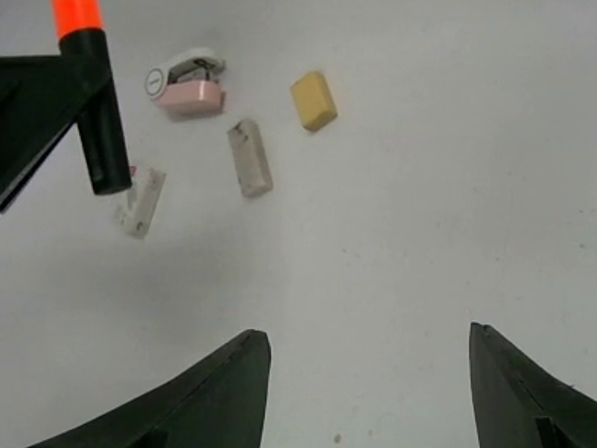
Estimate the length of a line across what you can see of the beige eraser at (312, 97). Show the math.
Actual span ≈ 3.5 cm
Endpoints: (304, 76), (322, 125)
Span in pixels = √((322 - 304)² + (125 - 76)²) = 52 px
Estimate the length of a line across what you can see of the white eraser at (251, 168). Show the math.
Actual span ≈ 5.6 cm
Endpoints: (240, 122), (259, 196)
Span in pixels = √((259 - 240)² + (196 - 122)²) = 76 px
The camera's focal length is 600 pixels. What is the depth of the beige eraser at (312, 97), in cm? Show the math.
Depth = focal length · actual span / span in pixels = 600 · 3.5 / 52 = 40.4 cm
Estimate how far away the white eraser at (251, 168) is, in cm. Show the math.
Depth = focal length · actual span / span in pixels = 600 · 5.6 / 76 = 44.2 cm
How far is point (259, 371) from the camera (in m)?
0.14
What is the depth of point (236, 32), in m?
0.45
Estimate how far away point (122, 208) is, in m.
0.48
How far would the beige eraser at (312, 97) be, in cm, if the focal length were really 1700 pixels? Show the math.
Depth = focal length · actual span / span in pixels = 1700 · 3.5 / 52 = 114.4 cm
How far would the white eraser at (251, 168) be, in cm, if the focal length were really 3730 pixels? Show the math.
Depth = focal length · actual span / span in pixels = 3730 · 5.6 / 76 = 274.8 cm
